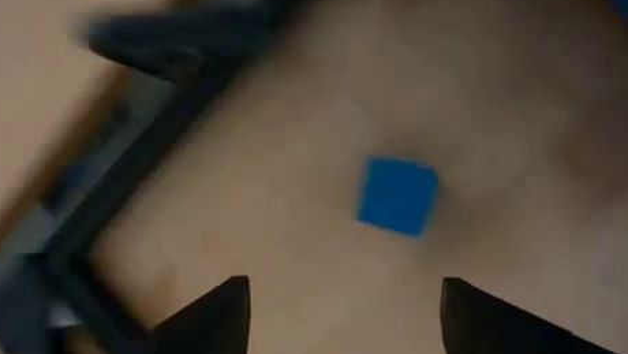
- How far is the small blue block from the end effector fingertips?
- 10.0 centimetres
